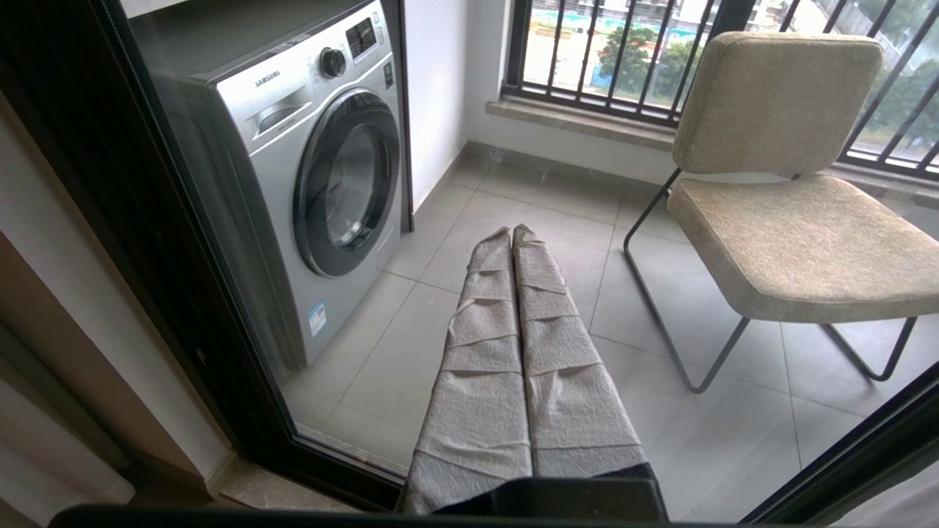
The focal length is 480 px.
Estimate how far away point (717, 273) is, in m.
1.170
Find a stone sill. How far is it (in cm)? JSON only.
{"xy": [643, 134], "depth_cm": 183.2}
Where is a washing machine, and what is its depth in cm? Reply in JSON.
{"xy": [275, 75], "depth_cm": 87.0}
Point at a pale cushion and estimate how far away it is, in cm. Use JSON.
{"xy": [780, 86], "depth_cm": 128.9}
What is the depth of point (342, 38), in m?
1.030
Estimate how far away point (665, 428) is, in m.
1.251
